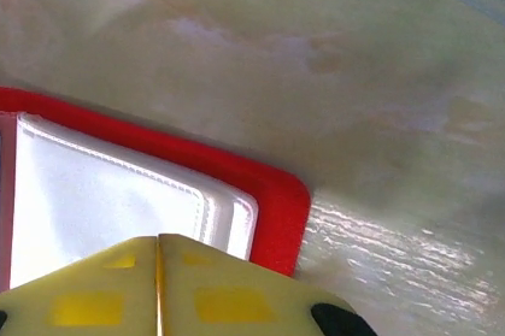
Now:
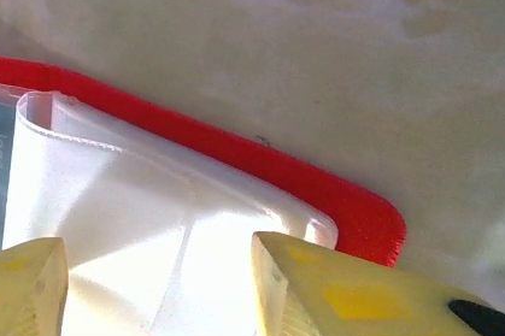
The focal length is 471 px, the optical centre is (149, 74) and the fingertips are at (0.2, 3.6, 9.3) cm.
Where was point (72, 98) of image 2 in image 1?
[38, 116]
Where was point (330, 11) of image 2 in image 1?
[255, 49]
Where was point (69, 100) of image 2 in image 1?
[34, 118]
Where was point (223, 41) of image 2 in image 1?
[171, 67]
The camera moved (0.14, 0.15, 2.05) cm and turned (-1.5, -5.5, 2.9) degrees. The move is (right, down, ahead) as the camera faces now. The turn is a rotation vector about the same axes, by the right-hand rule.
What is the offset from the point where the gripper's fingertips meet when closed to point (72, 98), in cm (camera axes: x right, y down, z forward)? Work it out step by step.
In image 1: (38, 116)
Lens distortion: small
Corrected for the turn = (38, 116) rotated by (1.5, 5.5, -2.9) degrees = (87, 107)
Parallax in x = 87 - 72 = 15 px
Pixels from centre = 87 - 149 = -62 px
Depth = (focal length * move right - pixels from centre * move ahead) / parallax = (471 * 0.14 - (-62) * 2.05) / 15 = (65.94 - (-127.1)) / 15 = 193.04 / 15 = 12.9 cm
Right of the camera = (x - centre x) * depth / focal length = (72 - 149) * 12.9 / 471 = -2.1 cm
Down from the camera = (y - centre y) * depth / focal length = (98 - 74) * 12.9 / 471 = 0.7 cm
From the fingertips = (right, down, depth) - fingertips = (-2.1, 0.7, 12.9) - (0.2, 3.6, 9.3) = (-2.3, -2.9, 3.6) cm
Is that point where the fingertips would close? no
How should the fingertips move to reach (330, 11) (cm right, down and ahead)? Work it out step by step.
In image 1: (255, 49)
Lens distortion: small
Corrected for the turn = (255, 49) rotated by (1.5, 5.5, -2.9) degrees = (302, 29)
Parallax in x = 302 - 330 = -28 px
Pixels from centre = 302 - 149 = 153 px
Depth = (focal length * move right - pixels from centre * move ahead) / parallax = (471 * 0.14 - 153 * 2.05) / (-28) = (65.94 - 313.65) / (-28) = -247.71 / (-28) = 8.8 cm
Right of the camera = (x - centre x) * depth / focal length = (330 - 149) * 8.8 / 471 = 3.4 cm
Down from the camera = (y - centre y) * depth / focal length = (11 - 74) * 8.8 / 471 = -1.2 cm
From the fingertips = (right, down, depth) - fingertips = (3.4, -1.2, 8.8) - (0.2, 3.6, 9.3) = (3.2, -4.8, -0.5) cm
Is that point where the fingertips would close? no
